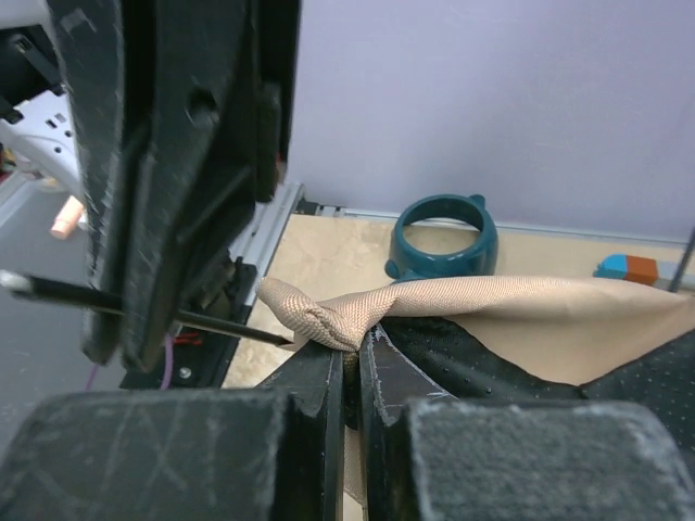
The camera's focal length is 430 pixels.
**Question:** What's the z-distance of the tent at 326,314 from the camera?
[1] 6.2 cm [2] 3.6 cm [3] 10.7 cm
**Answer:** 3

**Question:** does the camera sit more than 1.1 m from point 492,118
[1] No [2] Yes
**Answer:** 1

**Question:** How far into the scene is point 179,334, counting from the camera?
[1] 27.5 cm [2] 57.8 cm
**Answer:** 2

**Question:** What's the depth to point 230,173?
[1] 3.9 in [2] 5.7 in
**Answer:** 2

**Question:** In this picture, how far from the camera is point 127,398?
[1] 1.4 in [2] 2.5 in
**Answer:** 1

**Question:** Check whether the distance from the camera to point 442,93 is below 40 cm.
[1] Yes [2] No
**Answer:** 2

